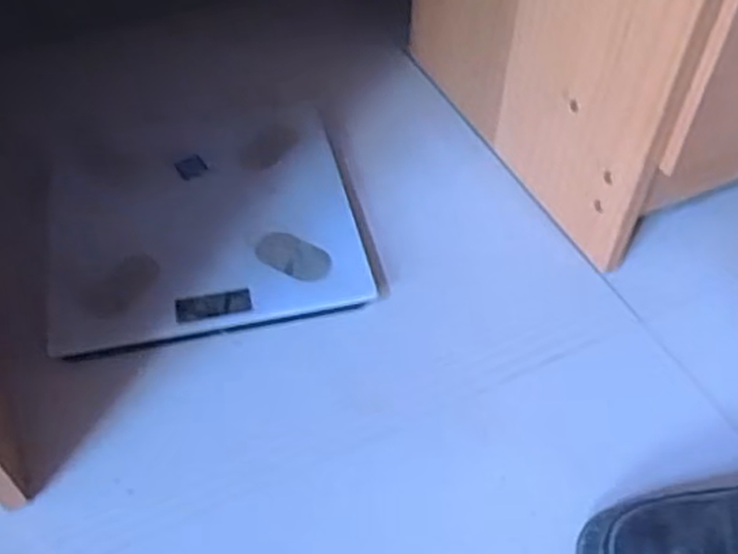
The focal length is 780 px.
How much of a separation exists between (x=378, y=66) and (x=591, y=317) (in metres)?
0.400

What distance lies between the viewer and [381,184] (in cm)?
73.0

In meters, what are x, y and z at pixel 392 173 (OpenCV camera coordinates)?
(0.022, -0.098, 0.743)

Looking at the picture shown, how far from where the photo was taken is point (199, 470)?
549 mm

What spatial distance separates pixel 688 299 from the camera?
2.143 feet

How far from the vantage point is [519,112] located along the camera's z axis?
0.702 metres

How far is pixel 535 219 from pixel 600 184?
9.2cm

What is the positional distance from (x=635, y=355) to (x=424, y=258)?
0.188m

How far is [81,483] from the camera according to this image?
53.8 cm

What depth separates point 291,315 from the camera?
0.621 metres

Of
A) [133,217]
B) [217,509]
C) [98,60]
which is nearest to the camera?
[217,509]

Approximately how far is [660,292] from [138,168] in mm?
471

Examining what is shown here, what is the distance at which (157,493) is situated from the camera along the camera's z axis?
0.536 meters

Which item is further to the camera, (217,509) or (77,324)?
(77,324)

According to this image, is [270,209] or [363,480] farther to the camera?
[270,209]

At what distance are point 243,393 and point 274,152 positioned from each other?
25.2cm

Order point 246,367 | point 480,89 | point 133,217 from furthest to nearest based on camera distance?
point 480,89 → point 133,217 → point 246,367

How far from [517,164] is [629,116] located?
0.586 ft

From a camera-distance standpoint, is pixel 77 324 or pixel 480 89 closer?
pixel 77 324

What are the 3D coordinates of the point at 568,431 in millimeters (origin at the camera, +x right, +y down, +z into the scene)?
(150, 117, 585)

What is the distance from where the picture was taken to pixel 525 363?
24.04 inches

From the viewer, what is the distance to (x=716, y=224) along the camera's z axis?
71.1 centimetres

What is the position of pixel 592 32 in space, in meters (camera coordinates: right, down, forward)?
(0.164, -0.179, 0.570)
